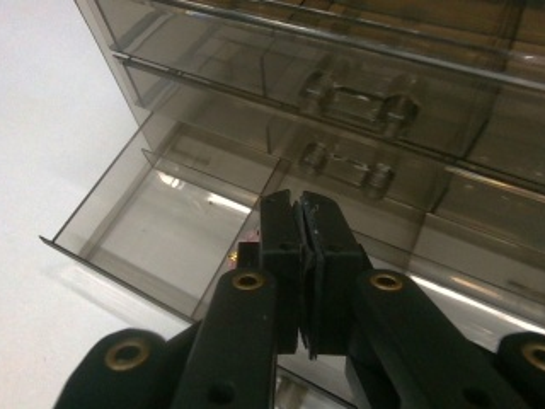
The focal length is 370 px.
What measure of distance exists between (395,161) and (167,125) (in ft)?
0.435

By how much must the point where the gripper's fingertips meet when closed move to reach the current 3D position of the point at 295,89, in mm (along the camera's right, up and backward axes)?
(3, 46, -16)

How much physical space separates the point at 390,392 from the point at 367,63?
86mm

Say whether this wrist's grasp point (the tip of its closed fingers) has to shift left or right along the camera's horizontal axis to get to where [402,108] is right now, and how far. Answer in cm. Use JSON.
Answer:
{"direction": "right", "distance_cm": 3.5}

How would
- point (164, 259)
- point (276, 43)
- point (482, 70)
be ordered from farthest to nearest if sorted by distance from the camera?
1. point (164, 259)
2. point (276, 43)
3. point (482, 70)

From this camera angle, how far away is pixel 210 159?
0.702 feet

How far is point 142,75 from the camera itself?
0.165m

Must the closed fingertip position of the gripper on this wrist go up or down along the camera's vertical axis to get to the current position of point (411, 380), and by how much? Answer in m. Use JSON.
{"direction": "down", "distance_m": 0.018}

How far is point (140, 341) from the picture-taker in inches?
2.35

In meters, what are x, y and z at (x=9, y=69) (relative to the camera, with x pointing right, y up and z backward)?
(-0.202, 0.104, -0.274)

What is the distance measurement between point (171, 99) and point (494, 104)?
0.423ft

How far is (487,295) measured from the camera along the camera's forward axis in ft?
0.546

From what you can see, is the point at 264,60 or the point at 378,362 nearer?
the point at 378,362

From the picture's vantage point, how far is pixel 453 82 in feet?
0.333

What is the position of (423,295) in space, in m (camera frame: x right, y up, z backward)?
(0.028, -0.017, -0.069)

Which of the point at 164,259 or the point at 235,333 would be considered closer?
the point at 235,333

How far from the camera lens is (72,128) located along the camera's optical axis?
238 millimetres

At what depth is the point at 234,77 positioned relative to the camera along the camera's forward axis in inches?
5.49

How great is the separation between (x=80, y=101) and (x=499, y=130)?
0.818ft

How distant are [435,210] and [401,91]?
0.054m

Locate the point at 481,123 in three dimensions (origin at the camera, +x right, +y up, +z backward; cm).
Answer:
(5.9, 2.3, -10.7)

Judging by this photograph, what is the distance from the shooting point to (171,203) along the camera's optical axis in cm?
20.2

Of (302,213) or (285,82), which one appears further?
(285,82)

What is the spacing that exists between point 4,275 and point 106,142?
94 mm

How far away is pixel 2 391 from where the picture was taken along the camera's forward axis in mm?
159

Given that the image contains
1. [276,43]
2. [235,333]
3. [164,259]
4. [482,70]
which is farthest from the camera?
[164,259]

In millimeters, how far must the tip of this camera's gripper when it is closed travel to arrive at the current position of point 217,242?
84
